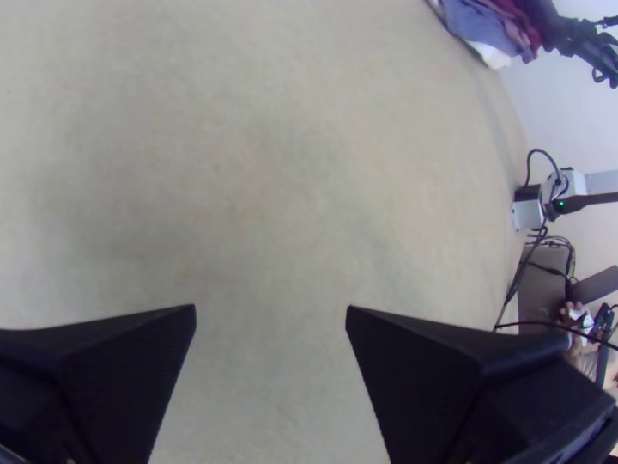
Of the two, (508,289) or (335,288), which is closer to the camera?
(335,288)

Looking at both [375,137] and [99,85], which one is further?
[375,137]

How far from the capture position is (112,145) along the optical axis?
13.3cm

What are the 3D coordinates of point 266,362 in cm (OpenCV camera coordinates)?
(-2.6, 8.5, 17.8)

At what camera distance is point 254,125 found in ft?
0.598

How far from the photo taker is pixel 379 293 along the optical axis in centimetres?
23.6

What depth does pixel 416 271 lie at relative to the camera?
266 millimetres

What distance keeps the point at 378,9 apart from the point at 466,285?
0.349m

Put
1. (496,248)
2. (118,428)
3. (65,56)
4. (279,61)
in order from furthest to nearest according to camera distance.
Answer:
(496,248)
(279,61)
(65,56)
(118,428)

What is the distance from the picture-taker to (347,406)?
0.707ft

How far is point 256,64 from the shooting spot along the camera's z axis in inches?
7.30

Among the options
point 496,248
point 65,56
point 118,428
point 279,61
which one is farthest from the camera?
point 496,248

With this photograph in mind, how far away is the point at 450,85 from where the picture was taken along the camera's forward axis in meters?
0.347

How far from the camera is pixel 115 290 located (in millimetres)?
132

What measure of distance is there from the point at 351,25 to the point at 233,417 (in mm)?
354

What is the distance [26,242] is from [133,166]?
77mm

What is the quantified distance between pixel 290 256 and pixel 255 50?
15.1 centimetres

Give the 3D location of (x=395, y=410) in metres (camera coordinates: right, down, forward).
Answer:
(0.028, 0.053, 0.075)

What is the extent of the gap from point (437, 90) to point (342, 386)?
0.345 m

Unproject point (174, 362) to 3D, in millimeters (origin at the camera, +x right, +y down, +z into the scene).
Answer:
(-44, 44, 85)

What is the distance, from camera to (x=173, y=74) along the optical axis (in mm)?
153

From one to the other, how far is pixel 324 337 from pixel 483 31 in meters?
0.547

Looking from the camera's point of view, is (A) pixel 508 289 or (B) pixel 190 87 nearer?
(B) pixel 190 87
